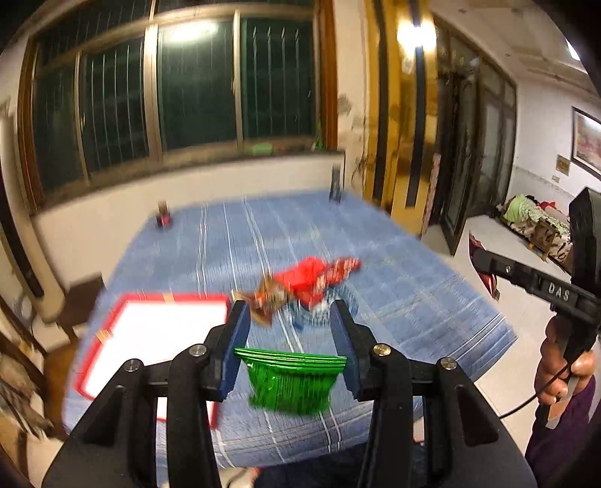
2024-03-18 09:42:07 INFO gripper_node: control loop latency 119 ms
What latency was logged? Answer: The logged control loop latency was 119 ms.
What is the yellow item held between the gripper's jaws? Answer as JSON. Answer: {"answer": "The item between the jaws is green and shiny, not yellow."}
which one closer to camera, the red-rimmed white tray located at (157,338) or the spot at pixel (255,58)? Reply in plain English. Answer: Should be the red-rimmed white tray located at (157,338).
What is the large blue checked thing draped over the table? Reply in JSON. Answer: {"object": "tablecloth"}
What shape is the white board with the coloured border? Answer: It is rectangular.
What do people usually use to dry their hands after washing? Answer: A towel
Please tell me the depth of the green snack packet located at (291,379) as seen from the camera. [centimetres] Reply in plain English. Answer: The camera is 8.2 cm from the green snack packet located at (291,379).
